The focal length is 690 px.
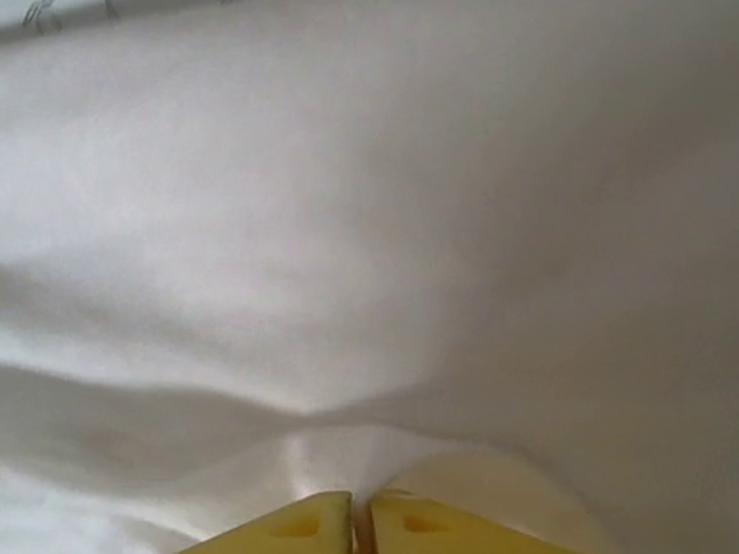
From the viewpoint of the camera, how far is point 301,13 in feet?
0.301

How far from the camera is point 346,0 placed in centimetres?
8.9

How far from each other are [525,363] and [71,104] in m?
0.081

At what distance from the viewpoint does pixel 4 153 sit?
0.378 feet

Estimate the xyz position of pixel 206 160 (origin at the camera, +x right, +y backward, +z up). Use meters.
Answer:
(-0.025, -0.103, 0.018)

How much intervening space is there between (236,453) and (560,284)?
6.6 centimetres

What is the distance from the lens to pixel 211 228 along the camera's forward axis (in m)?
0.107

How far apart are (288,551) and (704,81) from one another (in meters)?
0.069

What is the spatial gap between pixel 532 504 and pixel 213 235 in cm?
6.2

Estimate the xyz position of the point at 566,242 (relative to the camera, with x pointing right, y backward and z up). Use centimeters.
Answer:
(2.5, -8.9, 0.4)

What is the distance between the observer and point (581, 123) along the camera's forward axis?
83mm

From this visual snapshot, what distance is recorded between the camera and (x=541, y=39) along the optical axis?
3.20 inches

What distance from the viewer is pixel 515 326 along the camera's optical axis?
96 mm

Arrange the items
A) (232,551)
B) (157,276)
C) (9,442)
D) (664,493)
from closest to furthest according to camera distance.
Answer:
(232,551), (664,493), (157,276), (9,442)

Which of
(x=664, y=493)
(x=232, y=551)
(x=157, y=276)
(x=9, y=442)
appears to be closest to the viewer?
(x=232, y=551)

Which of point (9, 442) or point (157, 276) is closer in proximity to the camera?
point (157, 276)

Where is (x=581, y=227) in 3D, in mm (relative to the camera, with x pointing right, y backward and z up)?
(27, -87, 6)

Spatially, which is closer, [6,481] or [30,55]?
[30,55]

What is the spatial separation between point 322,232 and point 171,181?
2.6 cm

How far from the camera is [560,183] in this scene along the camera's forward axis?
8.6 centimetres

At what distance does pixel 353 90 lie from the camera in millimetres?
92
